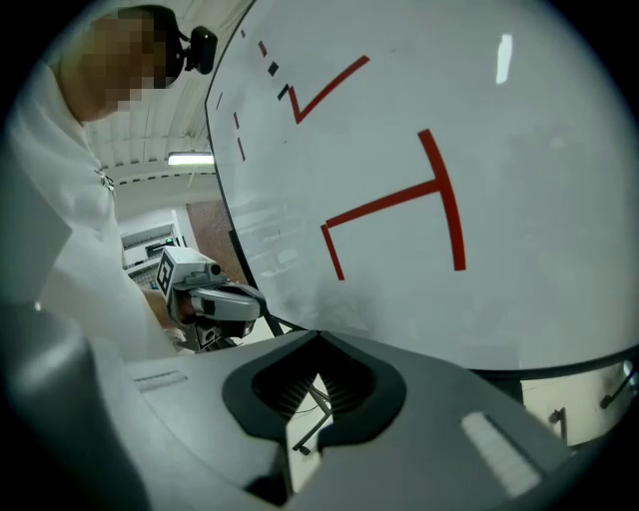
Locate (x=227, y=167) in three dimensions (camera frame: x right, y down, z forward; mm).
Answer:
(-259, -243, 345)

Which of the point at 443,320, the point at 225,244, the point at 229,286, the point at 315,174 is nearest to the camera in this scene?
the point at 443,320

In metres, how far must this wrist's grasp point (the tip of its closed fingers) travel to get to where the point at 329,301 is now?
0.138

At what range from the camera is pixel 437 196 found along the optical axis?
101 millimetres

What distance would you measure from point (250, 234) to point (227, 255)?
4348mm

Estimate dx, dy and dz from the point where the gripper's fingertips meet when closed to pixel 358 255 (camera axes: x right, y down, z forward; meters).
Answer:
(0.052, -0.052, 0.068)

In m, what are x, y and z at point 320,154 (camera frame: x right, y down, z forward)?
(0.000, -0.118, 0.158)

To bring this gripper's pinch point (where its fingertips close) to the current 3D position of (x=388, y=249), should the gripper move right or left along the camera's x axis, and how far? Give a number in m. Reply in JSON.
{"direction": "right", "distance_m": 0.077}

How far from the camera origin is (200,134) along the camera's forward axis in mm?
1369

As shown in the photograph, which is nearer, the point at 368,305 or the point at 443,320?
the point at 443,320

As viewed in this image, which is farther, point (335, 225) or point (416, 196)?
point (335, 225)

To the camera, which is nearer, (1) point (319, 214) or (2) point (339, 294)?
(1) point (319, 214)

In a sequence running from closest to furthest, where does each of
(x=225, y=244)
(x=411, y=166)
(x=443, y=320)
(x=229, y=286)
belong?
(x=411, y=166) < (x=443, y=320) < (x=229, y=286) < (x=225, y=244)

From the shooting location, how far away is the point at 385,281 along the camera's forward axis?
16.2 cm

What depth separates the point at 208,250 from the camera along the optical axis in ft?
13.534

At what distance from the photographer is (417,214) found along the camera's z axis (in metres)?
0.118

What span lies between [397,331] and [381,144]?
0.214 meters

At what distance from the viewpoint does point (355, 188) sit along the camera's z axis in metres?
0.148

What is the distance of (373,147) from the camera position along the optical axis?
0.392ft

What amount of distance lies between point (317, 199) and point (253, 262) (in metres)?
0.313

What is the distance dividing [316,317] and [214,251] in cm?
496.0

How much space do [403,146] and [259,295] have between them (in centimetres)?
23.2

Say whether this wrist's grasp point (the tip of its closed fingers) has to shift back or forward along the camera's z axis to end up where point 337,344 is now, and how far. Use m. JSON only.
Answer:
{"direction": "back", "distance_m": 0.019}

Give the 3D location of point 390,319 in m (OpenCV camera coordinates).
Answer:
(0.090, 0.083, 0.173)

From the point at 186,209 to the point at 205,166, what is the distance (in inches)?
115.81

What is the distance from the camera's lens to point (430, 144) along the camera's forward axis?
0.290 ft

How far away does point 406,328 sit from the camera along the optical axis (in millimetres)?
161
